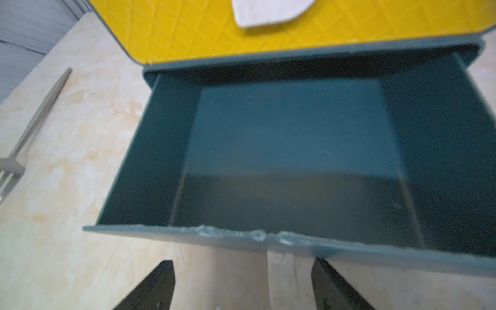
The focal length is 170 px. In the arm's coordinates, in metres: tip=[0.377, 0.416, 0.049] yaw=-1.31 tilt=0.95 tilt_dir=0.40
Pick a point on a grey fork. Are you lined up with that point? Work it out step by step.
Grey fork: at (48, 103)
Spot straight below the gripper: (254, 263)
Error right in the image ≈ -0.299 m
Error up in the image ≈ 0.187 m
Image right, in the arm's axes = (cos(yaw), sin(yaw)) = (cos(-1.31), sin(-1.31)) = (0.258, -0.966)
Image up, in the arm's axes = (-sin(yaw), cos(yaw)) = (0.966, 0.258)
Move = error right · image right + error up · image up = -0.299 · (0.258, -0.966) + 0.187 · (0.966, 0.258) = (0.103, 0.337) m
New position = tip + move = (0.377, 0.416) + (0.103, 0.337) = (0.480, 0.753) m
Length of the move = √(0.103² + 0.337²) = 0.352 m
Lined up (within 0.02 m)? 0.352 ≥ 0.02, so no
